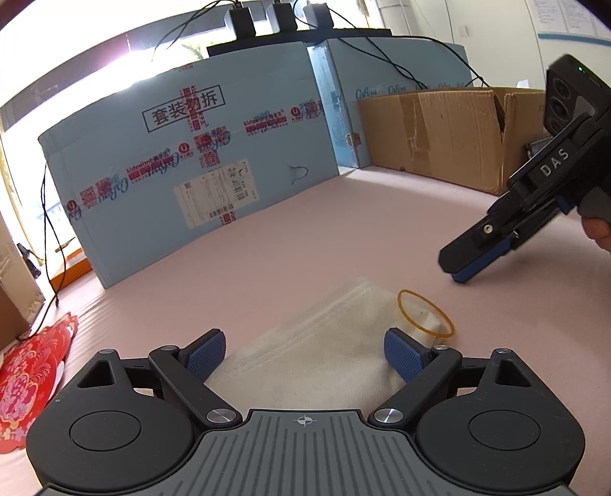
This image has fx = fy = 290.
### depth from camera for point [152, 115]
(1) 0.339 m
(2) 0.100 m
(3) 0.624 m
(4) 0.184 m
1

### what depth is point [495, 241] at
(1) 0.684 m
(2) 1.440 m
(3) 0.154 m
(4) 0.324 m
3

### what depth is point [123, 318] at
(1) 0.046 m
(2) 0.157 m
(3) 0.291 m
(4) 0.085 m
3

### Find the depth of point [110, 380].
(1) 0.078 m
(2) 0.823 m
(3) 0.171 m
(4) 0.375 m
1

